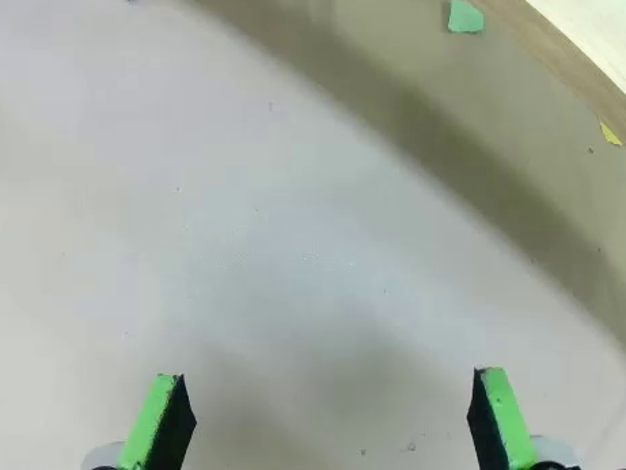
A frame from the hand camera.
The range from the camera to the surface at column 542, row 300 is 10.1 inches.
The nearer to the camera, of the surface at column 169, row 238 and the surface at column 508, row 453, is the surface at column 508, row 453.
distance from the surface at column 542, row 300 to the surface at column 314, row 178 is roughly 5.7 inches
The estimated distance from the surface at column 304, row 234 to the surface at column 508, row 453 is 6.5 inches.
The distance between the camera and the surface at column 314, row 178 comes out to 9.8 inches.
